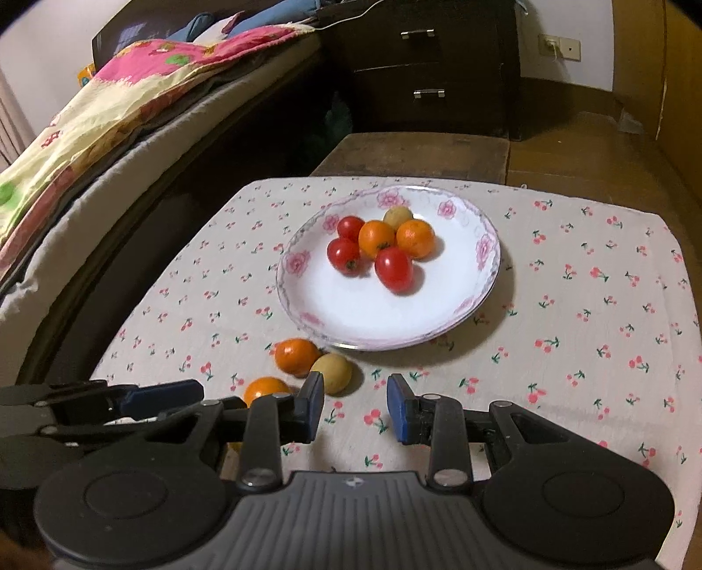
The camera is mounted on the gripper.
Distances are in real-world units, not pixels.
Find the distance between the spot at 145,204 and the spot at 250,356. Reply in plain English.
The estimated distance from the spot at 250,356 to the spot at 145,204 is 0.318 m.
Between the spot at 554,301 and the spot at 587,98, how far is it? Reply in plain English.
The Euclidean distance from the spot at 587,98 to the spot at 554,301 measures 1.301 m.
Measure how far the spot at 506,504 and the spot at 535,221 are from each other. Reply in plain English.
The estimated distance from the spot at 535,221 to the spot at 506,504 is 0.303 m.
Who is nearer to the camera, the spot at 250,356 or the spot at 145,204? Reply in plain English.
Comparing how far the spot at 250,356 and the spot at 145,204 are from the camera, the nearer is the spot at 250,356.
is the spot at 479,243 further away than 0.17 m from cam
Yep
